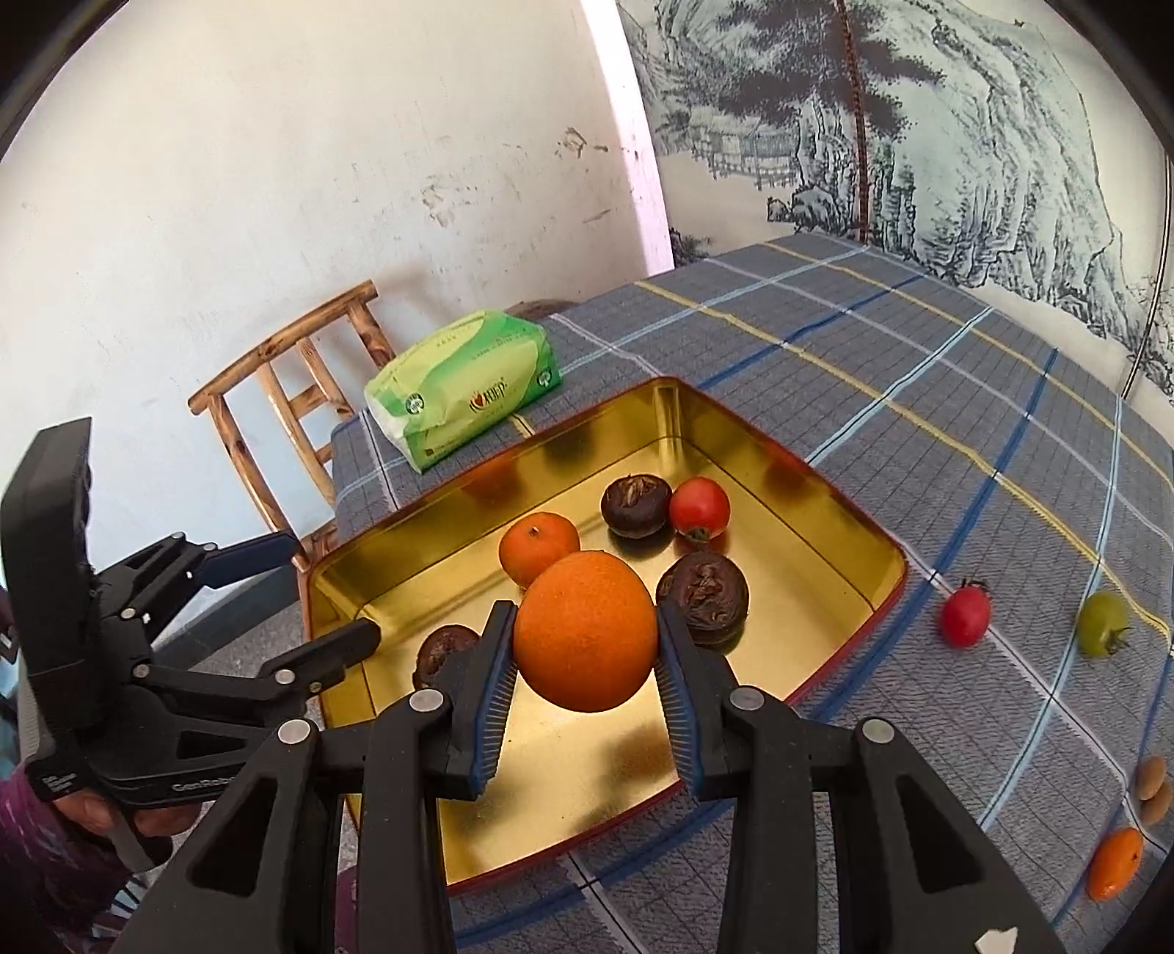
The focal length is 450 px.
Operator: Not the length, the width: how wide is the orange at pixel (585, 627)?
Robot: About 0.037m.
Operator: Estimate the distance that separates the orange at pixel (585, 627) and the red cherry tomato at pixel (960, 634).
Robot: About 0.182m.
